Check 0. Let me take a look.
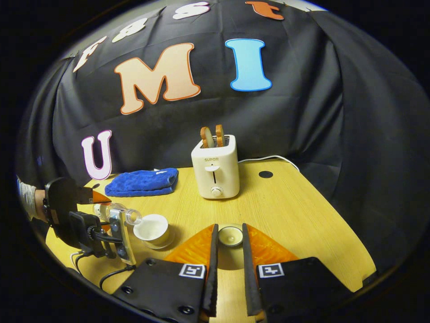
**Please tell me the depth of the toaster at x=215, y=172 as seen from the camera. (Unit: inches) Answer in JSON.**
{"value_in": 15.0}

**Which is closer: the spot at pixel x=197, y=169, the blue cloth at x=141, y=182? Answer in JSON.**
{"value": "spot at pixel x=197, y=169"}

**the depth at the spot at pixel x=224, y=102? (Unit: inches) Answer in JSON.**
{"value_in": 21.7}

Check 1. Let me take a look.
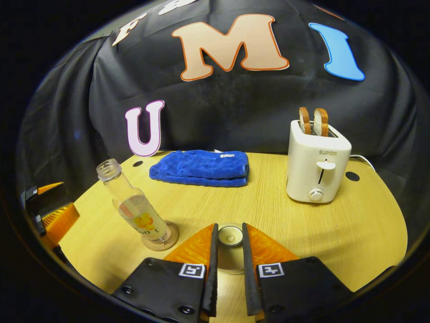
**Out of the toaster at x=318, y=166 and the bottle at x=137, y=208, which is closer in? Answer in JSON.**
{"value": "bottle"}

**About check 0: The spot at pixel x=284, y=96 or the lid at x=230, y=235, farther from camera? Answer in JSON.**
{"value": "spot at pixel x=284, y=96"}

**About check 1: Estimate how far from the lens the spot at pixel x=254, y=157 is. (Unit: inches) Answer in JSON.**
{"value_in": 21.5}

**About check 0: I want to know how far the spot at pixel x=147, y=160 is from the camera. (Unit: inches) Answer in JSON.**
{"value_in": 27.8}

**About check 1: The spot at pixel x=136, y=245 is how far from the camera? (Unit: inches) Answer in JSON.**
{"value_in": 9.2}

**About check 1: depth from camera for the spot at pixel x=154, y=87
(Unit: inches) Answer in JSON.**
{"value_in": 20.9}

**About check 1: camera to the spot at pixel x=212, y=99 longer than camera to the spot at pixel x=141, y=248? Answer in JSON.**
{"value": true}

